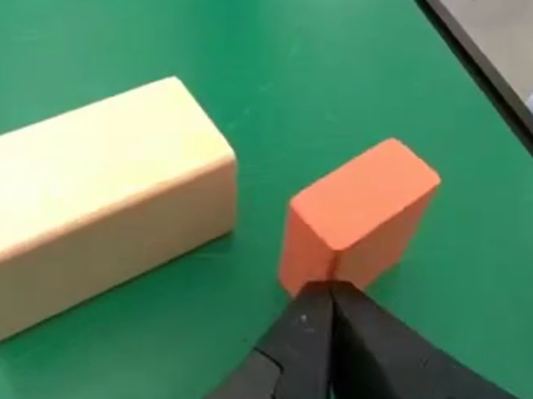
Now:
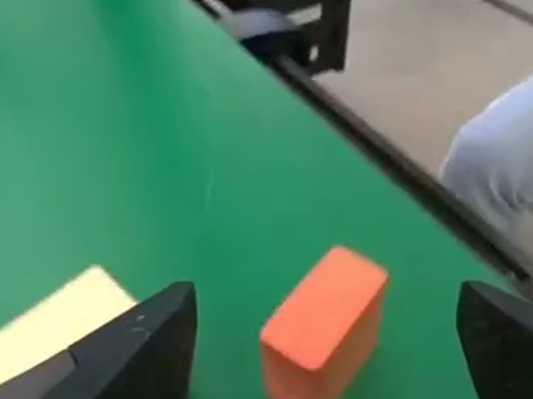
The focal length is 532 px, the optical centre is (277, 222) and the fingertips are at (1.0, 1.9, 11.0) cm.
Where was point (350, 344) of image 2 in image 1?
[378, 239]
